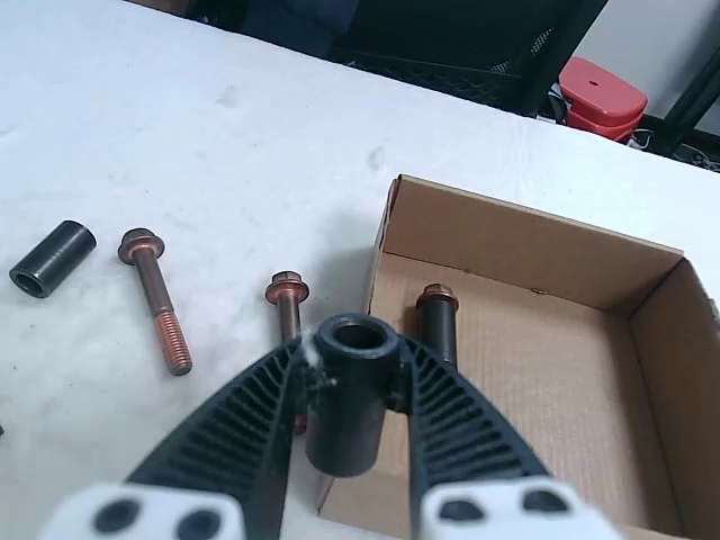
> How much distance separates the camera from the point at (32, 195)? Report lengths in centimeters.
About 30.3 cm
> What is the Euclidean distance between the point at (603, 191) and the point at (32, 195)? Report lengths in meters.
About 0.451 m
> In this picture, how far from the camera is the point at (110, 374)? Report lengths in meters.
About 0.240 m
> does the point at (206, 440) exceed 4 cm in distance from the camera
Yes
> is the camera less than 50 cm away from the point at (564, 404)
Yes
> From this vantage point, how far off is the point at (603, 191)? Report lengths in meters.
About 0.471 m
